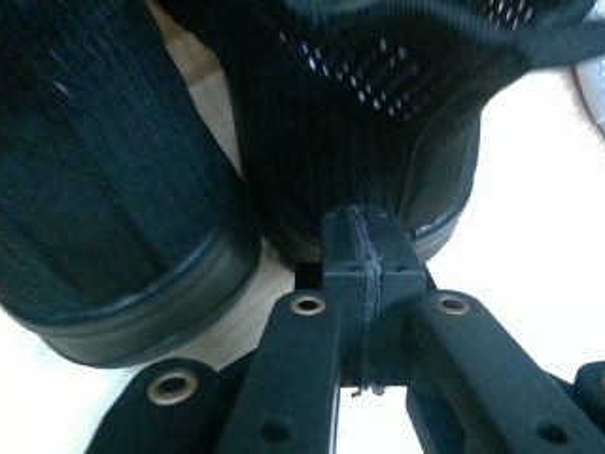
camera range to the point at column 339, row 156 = 12 cm.
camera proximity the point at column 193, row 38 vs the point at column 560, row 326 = The point at column 560, row 326.
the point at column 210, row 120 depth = 20 cm.
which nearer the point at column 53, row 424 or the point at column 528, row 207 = The point at column 53, row 424.
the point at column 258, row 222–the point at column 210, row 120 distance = 7 cm.
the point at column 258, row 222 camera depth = 16 cm.
